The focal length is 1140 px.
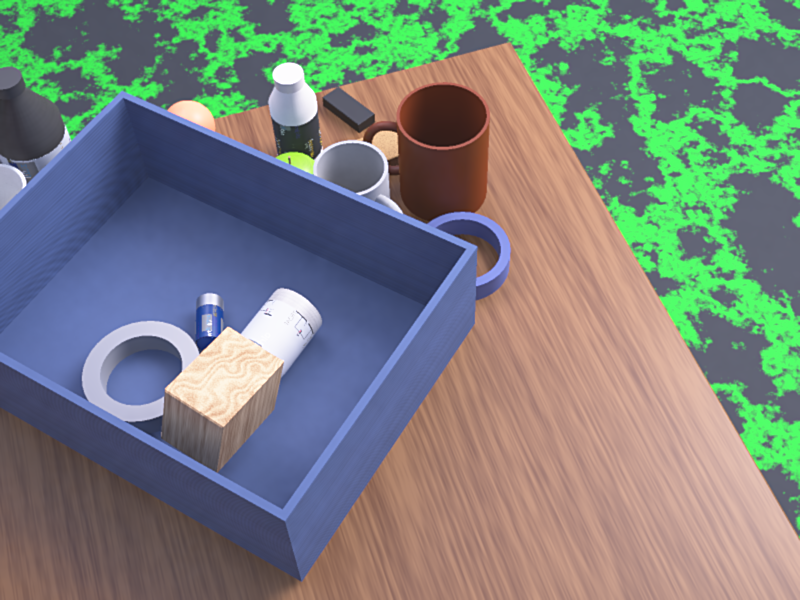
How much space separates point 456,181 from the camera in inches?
44.10

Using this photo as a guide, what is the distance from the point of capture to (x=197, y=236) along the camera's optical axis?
1.168 m

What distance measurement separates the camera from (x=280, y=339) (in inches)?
40.58

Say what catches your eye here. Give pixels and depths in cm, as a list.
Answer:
- block (348, 109): 125.0 cm

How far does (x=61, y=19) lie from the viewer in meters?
2.379

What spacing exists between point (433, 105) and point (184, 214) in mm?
282

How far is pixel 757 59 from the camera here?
88.08 inches

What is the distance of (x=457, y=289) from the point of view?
0.999 m

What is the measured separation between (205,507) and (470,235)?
398mm

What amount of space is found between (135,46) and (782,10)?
51.93 inches

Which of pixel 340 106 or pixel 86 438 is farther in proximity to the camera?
pixel 340 106

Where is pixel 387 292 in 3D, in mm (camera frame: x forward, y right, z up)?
(1118, -12, 7)

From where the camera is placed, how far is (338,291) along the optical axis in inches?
44.12

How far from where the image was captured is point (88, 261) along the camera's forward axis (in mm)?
1154

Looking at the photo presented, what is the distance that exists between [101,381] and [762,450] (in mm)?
1092

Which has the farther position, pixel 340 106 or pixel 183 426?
pixel 340 106

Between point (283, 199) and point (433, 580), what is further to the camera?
point (283, 199)

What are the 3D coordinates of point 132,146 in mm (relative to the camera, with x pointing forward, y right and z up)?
(1170, -275, 158)
